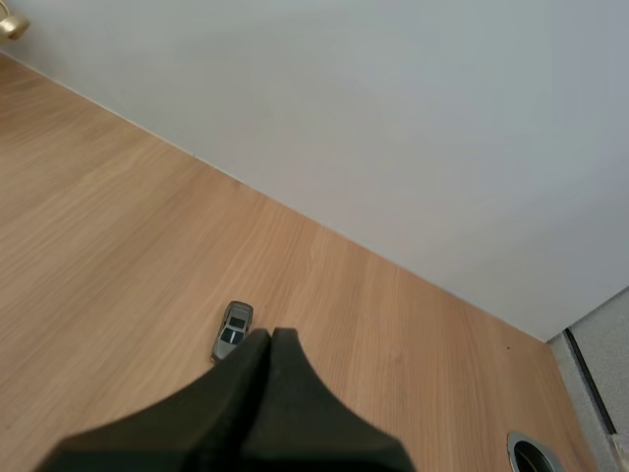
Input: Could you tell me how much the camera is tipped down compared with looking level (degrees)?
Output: 36
